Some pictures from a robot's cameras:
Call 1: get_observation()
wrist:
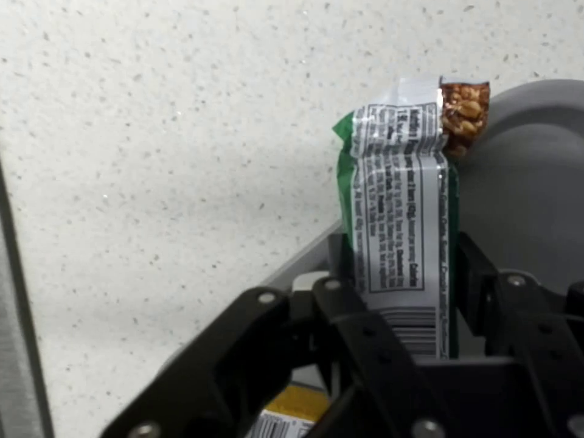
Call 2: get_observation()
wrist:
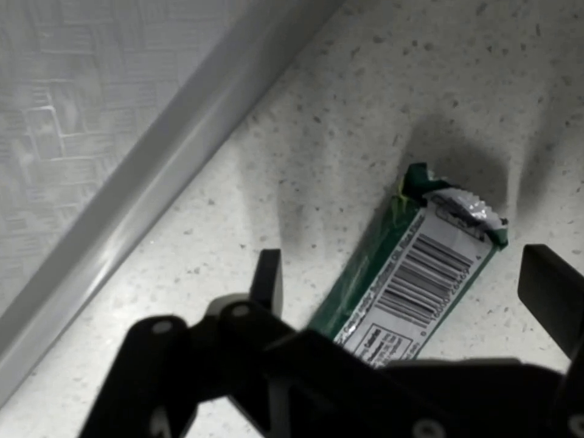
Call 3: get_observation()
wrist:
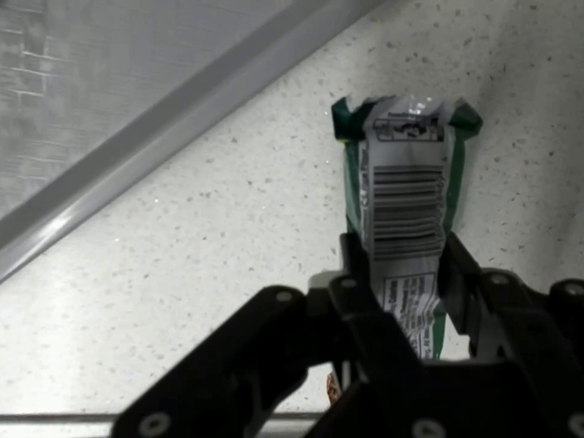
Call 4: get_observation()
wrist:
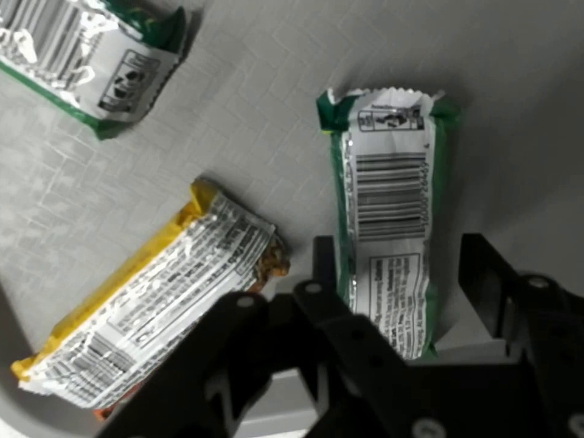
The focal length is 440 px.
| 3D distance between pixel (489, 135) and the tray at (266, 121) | 9 cm |
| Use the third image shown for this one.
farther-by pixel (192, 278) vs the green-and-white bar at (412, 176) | 8 cm |
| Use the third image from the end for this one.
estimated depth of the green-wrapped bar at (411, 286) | 16 cm |
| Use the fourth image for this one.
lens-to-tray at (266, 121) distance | 17 cm |
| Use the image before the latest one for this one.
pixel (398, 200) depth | 14 cm |
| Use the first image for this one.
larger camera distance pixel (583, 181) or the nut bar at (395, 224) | Pixel (583, 181) |
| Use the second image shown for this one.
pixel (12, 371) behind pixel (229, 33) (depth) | 2 cm |
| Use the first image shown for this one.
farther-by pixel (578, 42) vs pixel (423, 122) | 5 cm |
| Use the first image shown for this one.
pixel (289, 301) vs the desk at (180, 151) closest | Pixel (289, 301) |
